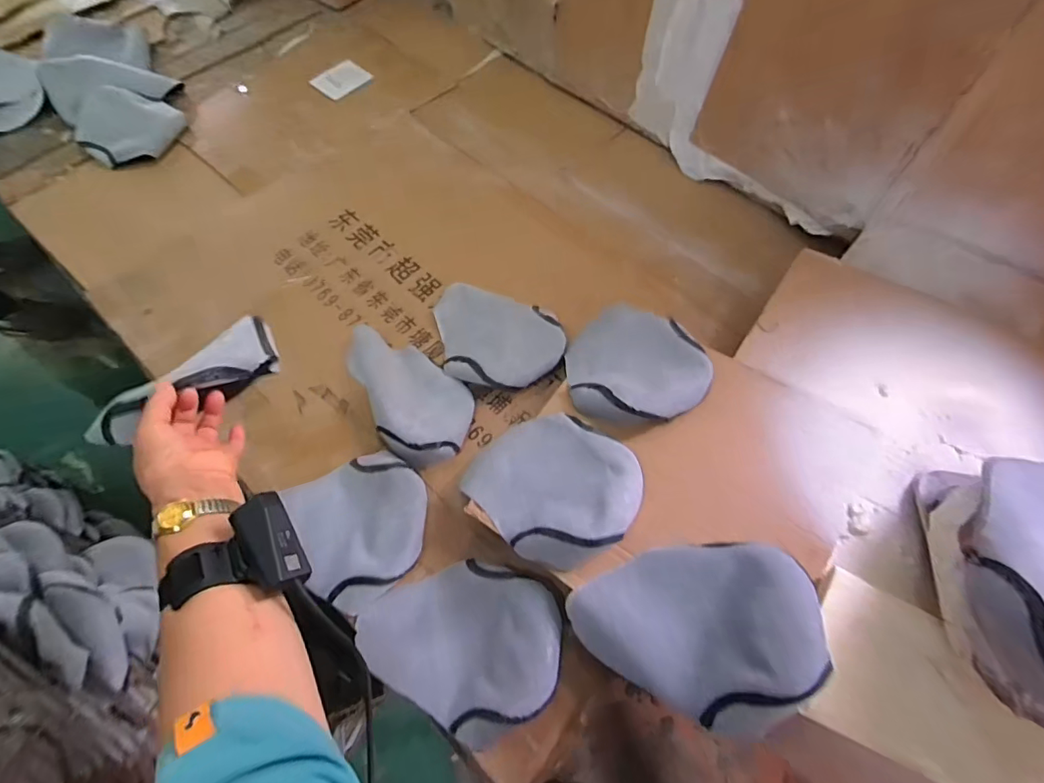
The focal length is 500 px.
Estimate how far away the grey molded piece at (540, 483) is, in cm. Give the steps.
Edge pixels: (510, 428), (613, 544)
Actual size ≈ 21.8 cm
Size in the image = √((613 - 510)² + (544 - 428)²) = 155 px
Distance = focal length · actual size / size in the image = 500 · 21.8 / 155 = 70.3 cm
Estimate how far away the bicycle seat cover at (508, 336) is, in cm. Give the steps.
Edge pixels: (440, 337), (567, 337)
Actual size ≈ 23.3 cm
Size in the image = 567 - 440 = 127 px
Distance = focal length · actual size / size in the image = 500 · 23.3 / 127 = 91.7 cm
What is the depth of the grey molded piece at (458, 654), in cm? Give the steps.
Edge pixels: (357, 646), (561, 646)
Actual size ≈ 27.9 cm
Size in the image = 561 - 357 = 204 px
Distance = focal length · actual size / size in the image = 500 · 27.9 / 204 = 68.4 cm
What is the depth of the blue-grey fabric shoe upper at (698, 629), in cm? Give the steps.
Edge pixels: (574, 634), (826, 634)
Actual size ≈ 29.0 cm
Size in the image = 826 - 574 = 252 px
Distance = focal length · actual size / size in the image = 500 · 29.0 / 252 = 57.5 cm
